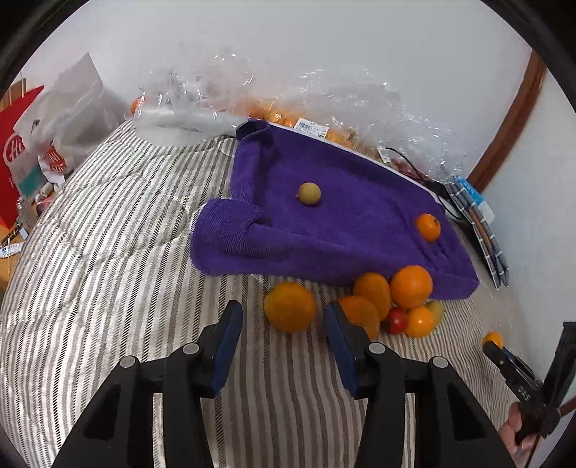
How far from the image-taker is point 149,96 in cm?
14.9

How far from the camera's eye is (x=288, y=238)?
0.151m

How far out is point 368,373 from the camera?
64mm

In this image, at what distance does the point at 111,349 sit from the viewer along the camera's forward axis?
0.096 metres

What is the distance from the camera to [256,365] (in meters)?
0.126

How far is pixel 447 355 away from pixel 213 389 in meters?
0.246

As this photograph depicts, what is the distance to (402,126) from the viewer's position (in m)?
0.390

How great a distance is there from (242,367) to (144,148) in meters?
0.274

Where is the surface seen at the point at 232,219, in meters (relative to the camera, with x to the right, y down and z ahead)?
(-0.034, -0.020, 0.140)

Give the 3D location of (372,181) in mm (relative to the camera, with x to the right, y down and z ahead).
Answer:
(143, -111, 328)

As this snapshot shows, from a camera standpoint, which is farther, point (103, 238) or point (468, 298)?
point (468, 298)

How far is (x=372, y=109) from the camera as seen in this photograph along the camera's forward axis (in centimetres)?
38.2

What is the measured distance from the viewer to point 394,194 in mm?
334

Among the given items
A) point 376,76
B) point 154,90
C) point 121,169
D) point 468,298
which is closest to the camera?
point 154,90

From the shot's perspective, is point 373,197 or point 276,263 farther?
point 373,197

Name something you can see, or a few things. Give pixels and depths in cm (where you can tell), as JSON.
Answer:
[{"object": "red paper bag", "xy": [14, 151]}, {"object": "large orange", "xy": [290, 306], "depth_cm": 13.3}, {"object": "small red fruit", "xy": [396, 320], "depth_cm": 16.4}, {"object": "mandarin", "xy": [427, 227], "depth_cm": 26.4}, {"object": "small yellow-green fruit", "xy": [309, 193], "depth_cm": 22.4}, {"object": "purple towel", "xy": [324, 234]}]

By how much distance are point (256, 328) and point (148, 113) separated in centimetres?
21.4

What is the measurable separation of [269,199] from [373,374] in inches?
7.44
